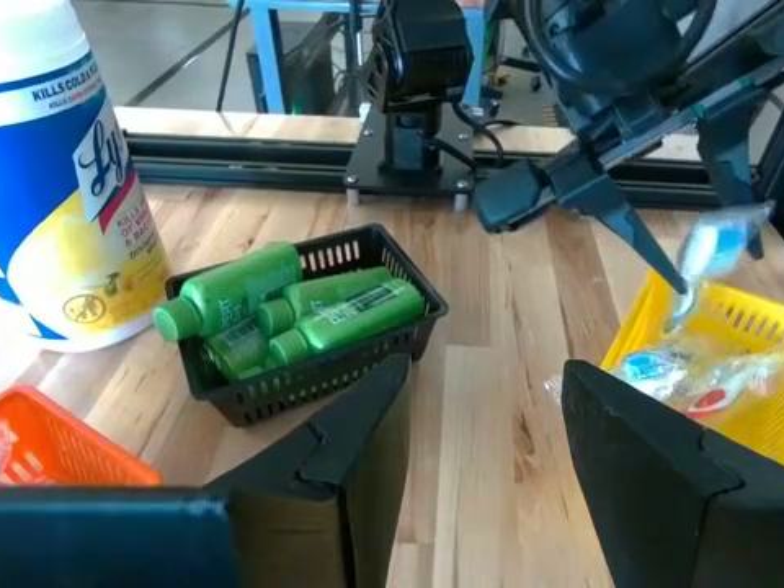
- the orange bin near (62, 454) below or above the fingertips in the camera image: Below.
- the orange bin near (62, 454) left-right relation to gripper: Left.
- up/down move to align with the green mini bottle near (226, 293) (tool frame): Down 5 cm.
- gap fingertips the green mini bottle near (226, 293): 25 cm.
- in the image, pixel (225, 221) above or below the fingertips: Above.
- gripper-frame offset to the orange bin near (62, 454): Left 22 cm, down 12 cm and forward 14 cm.
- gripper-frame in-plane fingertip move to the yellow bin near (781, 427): Right 19 cm and down 12 cm.
